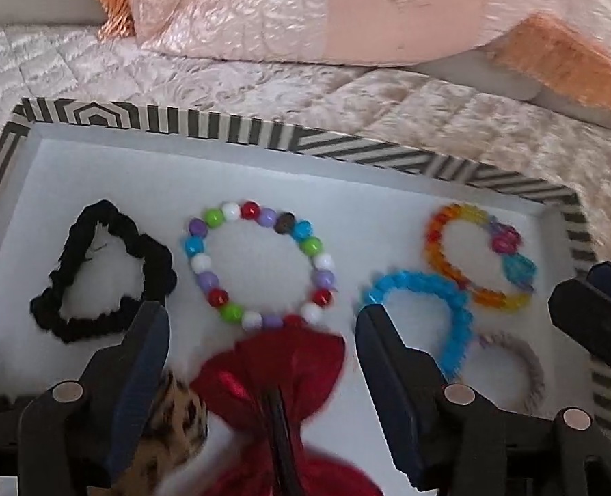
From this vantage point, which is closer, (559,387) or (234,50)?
(559,387)

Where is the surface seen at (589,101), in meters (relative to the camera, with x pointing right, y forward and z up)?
(0.243, 0.280, 0.115)

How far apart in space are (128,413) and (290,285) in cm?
12.5

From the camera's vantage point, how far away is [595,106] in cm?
28.3

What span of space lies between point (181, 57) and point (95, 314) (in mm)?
186

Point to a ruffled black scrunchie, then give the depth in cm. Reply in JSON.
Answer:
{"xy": [102, 279], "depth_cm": 17.9}

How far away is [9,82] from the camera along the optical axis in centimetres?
22.4

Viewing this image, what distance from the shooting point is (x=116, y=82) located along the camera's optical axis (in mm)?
237

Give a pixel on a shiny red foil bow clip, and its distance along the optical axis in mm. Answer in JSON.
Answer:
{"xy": [287, 443], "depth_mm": 152}

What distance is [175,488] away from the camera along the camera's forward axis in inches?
5.89

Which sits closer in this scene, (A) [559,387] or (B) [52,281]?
(B) [52,281]

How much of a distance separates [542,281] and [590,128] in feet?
0.685

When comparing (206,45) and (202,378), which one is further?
(206,45)

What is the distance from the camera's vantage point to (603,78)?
0.257 metres

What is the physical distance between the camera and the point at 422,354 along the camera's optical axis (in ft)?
0.314

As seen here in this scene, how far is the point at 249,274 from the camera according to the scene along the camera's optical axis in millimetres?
196

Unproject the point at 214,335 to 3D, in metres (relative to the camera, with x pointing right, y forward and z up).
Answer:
(-0.039, 0.181, -0.039)

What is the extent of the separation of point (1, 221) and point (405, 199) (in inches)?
8.54

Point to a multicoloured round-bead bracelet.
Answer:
[260,266]

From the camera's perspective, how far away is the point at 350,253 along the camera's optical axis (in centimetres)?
21.3
